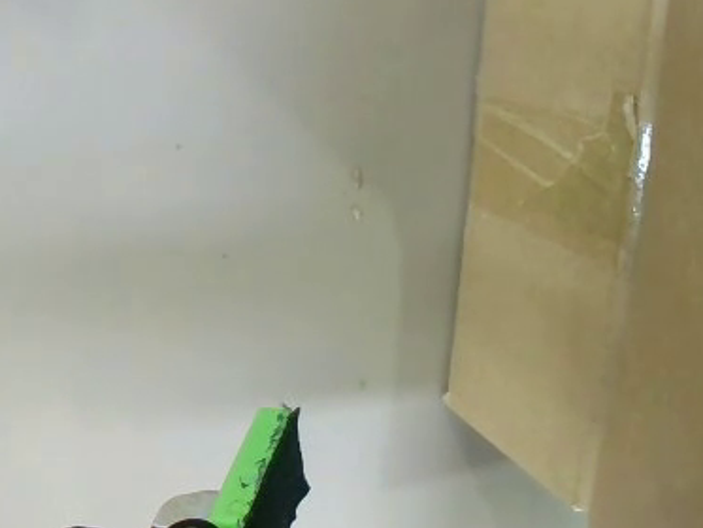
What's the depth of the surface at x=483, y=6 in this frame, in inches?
I'd say 10.9 in.

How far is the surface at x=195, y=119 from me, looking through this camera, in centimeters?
Looks like 24.5 cm.

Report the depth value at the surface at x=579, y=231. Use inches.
8.7 in.

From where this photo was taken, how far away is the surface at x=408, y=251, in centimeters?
29.4 cm, roughly.

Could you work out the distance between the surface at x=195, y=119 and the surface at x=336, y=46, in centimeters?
Around 6.2 cm, point to point.

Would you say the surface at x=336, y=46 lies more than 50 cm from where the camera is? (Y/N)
N

